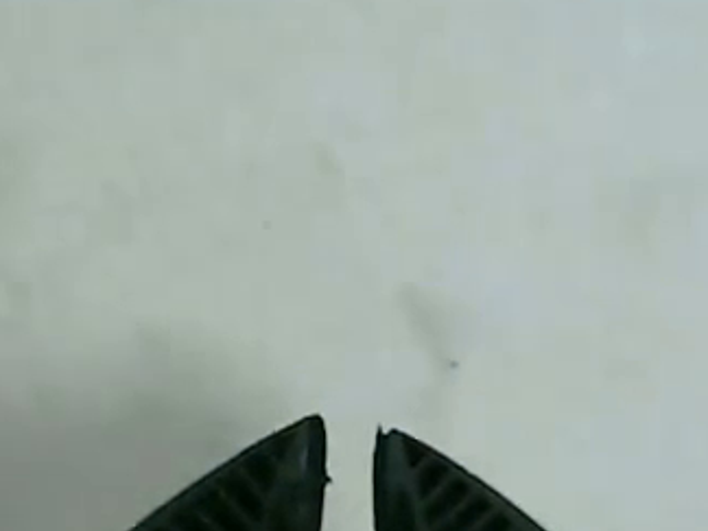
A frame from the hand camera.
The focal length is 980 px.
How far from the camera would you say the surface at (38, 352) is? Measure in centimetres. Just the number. 16.5
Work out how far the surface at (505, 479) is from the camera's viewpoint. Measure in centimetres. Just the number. 15.8
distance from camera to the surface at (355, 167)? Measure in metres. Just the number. 0.164
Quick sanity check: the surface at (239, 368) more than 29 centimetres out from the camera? Nope.
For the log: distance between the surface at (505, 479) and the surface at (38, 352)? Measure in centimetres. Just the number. 8.0
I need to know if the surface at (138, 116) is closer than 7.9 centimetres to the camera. Nope.
